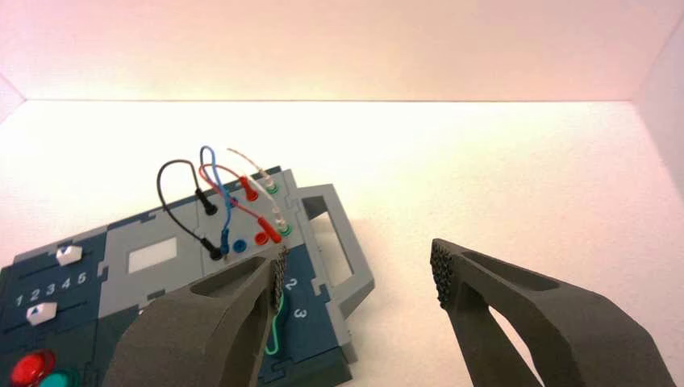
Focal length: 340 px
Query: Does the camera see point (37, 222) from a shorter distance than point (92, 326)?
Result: no
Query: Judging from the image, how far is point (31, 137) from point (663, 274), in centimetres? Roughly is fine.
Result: 90
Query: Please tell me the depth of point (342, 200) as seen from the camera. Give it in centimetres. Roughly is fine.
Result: 45
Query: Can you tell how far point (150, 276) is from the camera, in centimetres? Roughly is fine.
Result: 33
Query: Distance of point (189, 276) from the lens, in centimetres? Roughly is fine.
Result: 32
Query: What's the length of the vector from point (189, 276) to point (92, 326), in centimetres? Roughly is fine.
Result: 9
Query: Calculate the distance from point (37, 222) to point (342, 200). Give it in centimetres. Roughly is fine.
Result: 43
